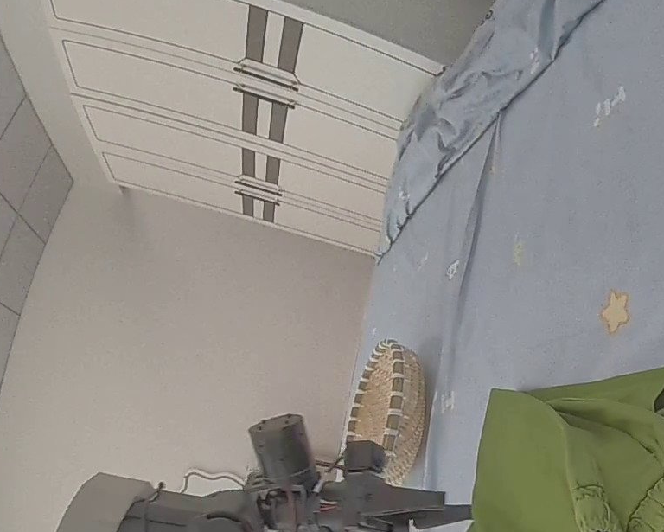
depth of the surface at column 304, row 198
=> About 244.5 centimeters
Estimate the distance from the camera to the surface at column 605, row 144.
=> About 39.2 centimeters
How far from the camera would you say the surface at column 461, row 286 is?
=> About 67.8 centimeters
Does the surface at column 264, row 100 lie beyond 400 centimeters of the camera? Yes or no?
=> No
